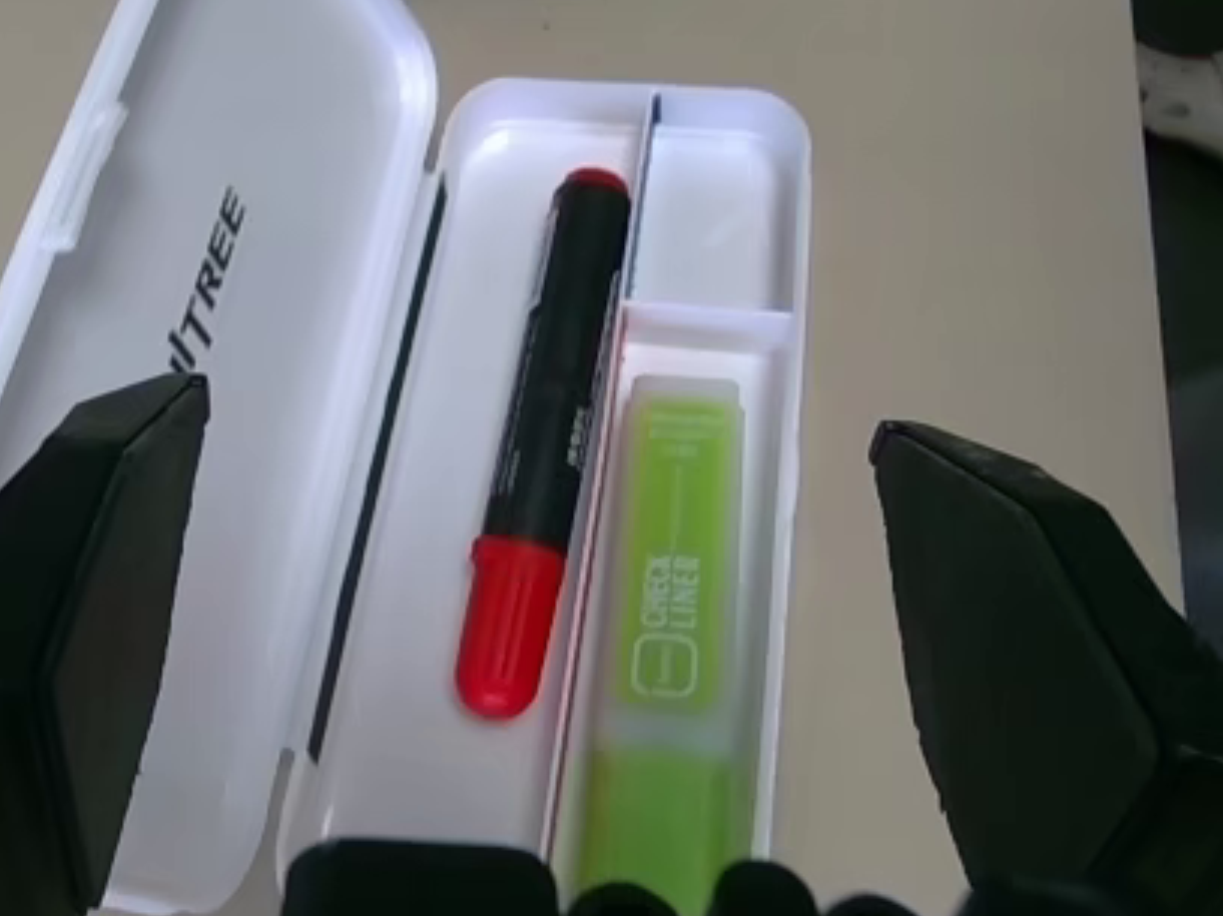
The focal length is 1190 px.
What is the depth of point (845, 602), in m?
0.236
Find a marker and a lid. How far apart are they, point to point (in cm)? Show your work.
Marker: at (551, 418), depth ≈ 24.6 cm
Lid: at (223, 211), depth ≈ 23.0 cm
Gap across the image ≈ 7.6 cm
Depth gap = 24.6 - 23.0 = 1.6 cm
Total distance = √(gap across the image² + depth gap²) = √(7.6² + 1.6²) = 7.8 cm
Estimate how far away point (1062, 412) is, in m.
0.248
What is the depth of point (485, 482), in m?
0.255
